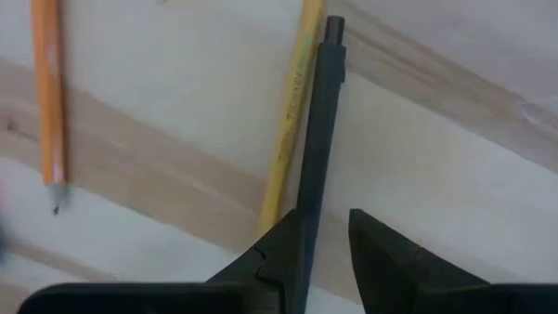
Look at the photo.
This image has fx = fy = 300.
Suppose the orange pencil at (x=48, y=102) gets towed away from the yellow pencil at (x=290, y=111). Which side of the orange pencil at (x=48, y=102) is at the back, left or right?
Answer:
Right
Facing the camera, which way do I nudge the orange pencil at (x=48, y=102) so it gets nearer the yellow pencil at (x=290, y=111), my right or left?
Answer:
Left
